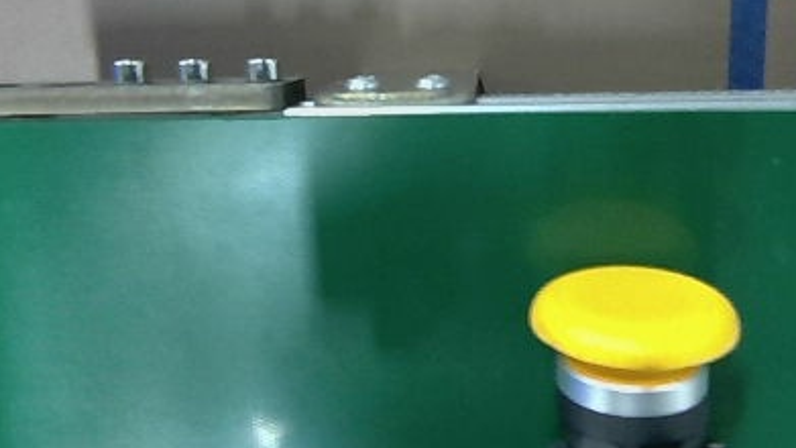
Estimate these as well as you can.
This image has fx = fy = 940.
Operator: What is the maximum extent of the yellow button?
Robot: 4.3cm
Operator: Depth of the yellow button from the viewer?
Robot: 18.7cm
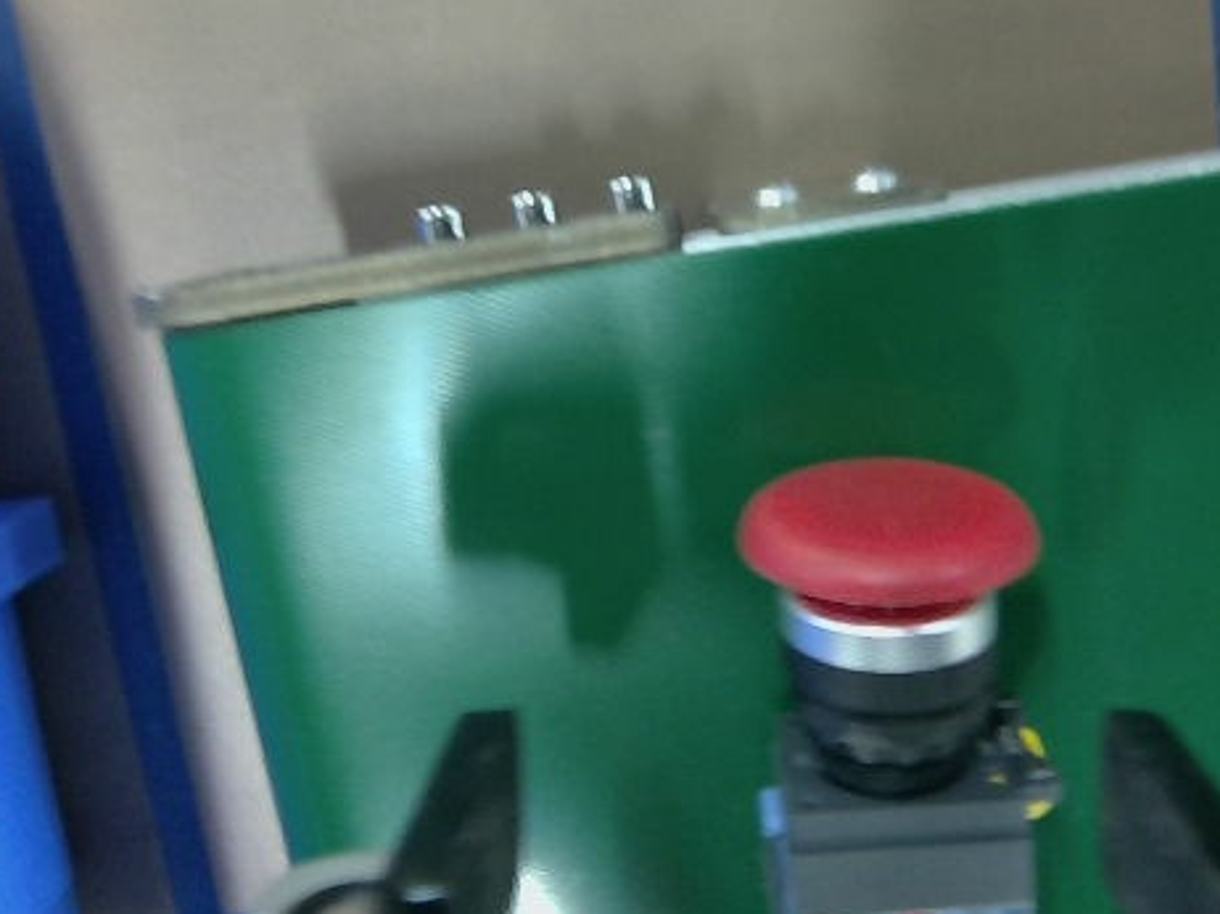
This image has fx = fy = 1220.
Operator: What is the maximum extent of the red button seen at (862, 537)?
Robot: 4.5cm
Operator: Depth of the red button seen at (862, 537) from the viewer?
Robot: 17.7cm
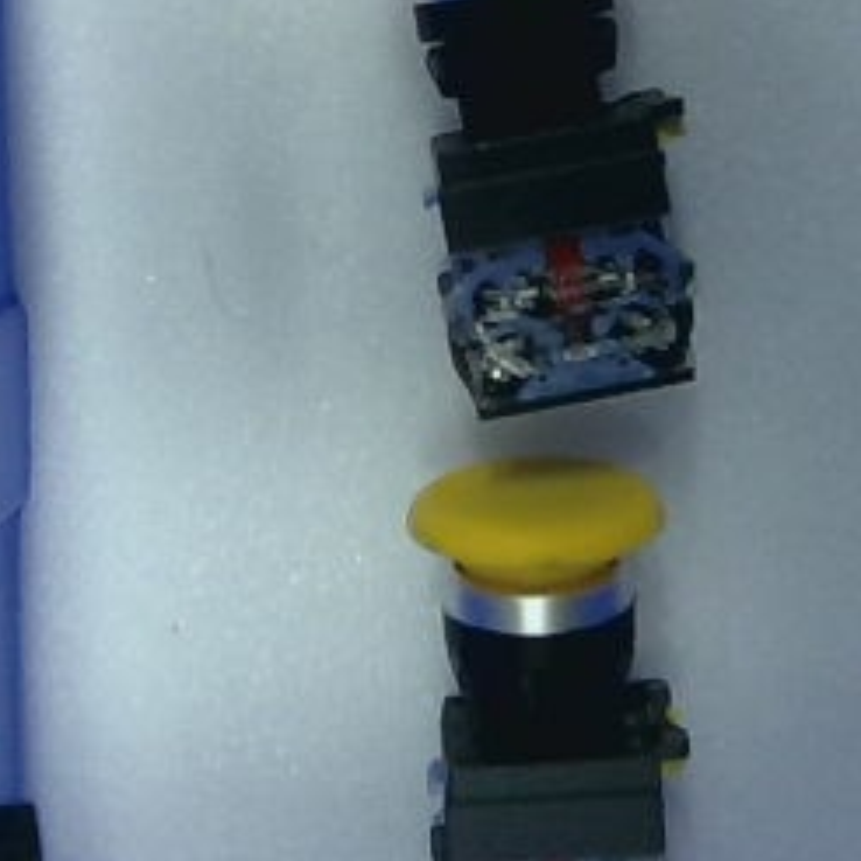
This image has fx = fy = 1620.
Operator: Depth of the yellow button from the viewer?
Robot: 23.6cm
